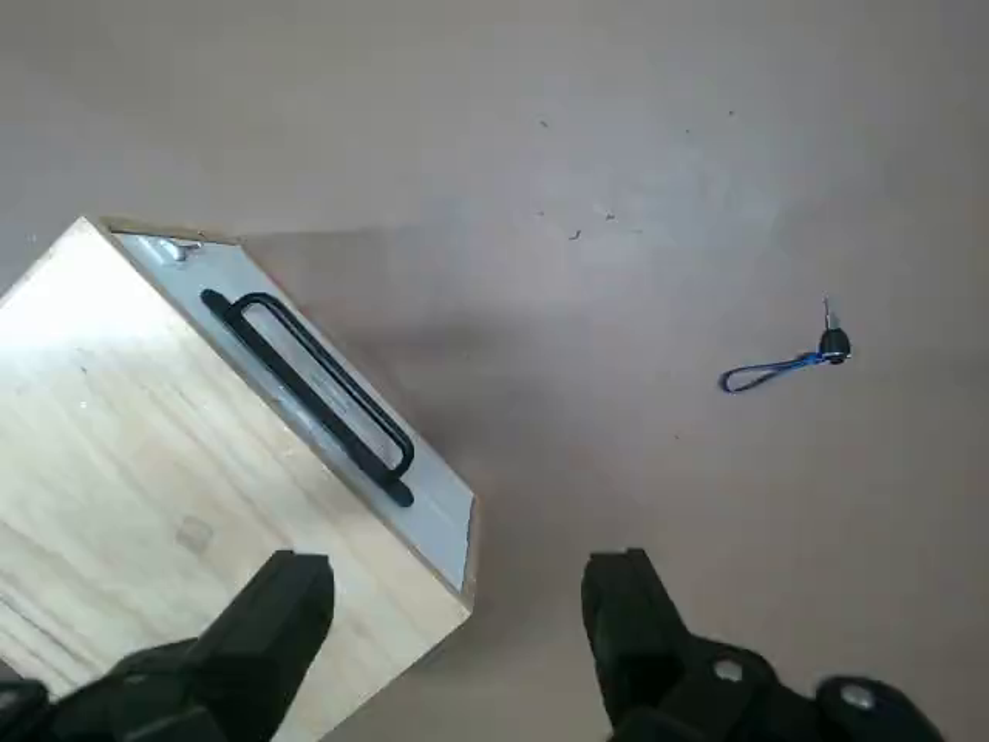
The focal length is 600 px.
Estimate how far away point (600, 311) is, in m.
0.565
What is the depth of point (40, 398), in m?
0.369
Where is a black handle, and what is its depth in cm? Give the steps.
Position in the image: (387, 478)
Endpoints: (302, 402), (341, 365)
Size in pixels = √((341 − 302)² + (402 − 365)²) = 54 px
Real size ≈ 3.9 cm
Distance from the camera = focal length × real size ÷ size in pixels = 600 × 3.9 ÷ 54 = 43.3 cm
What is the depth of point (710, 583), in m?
0.613
